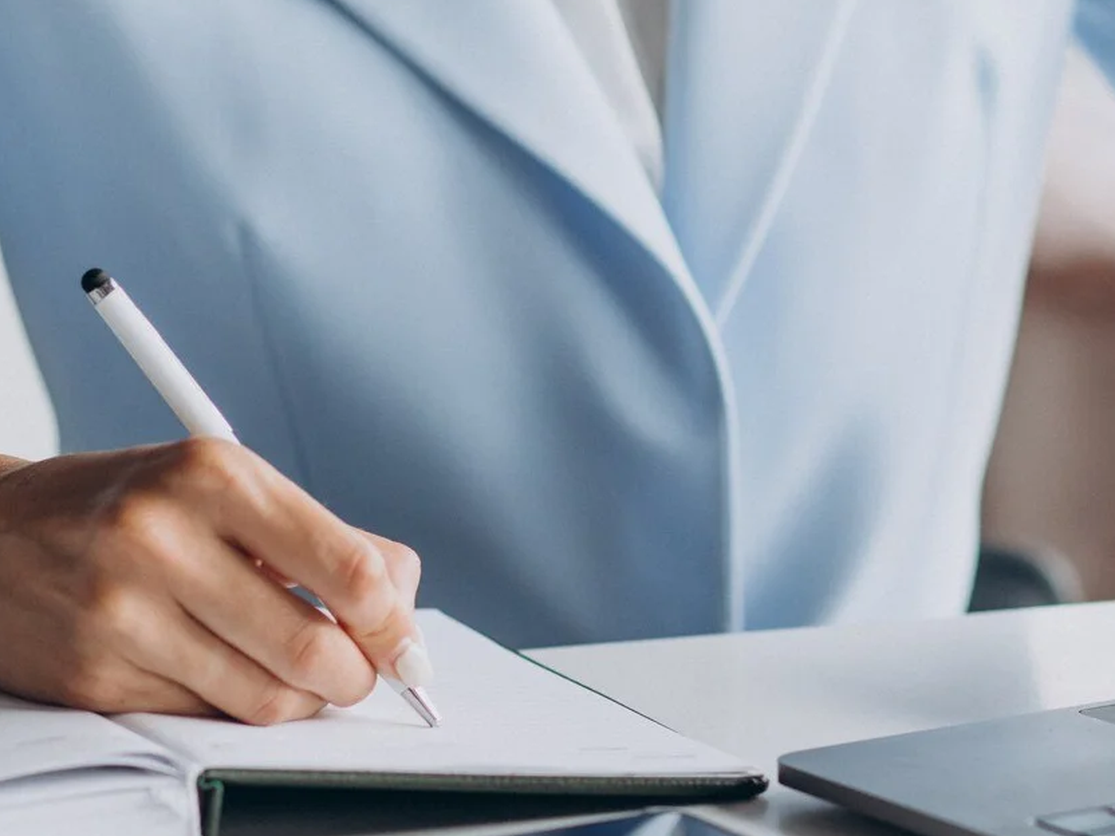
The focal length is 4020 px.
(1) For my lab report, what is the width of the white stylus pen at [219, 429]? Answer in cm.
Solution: 1.0 centimeters.
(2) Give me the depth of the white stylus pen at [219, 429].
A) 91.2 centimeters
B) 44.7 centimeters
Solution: A
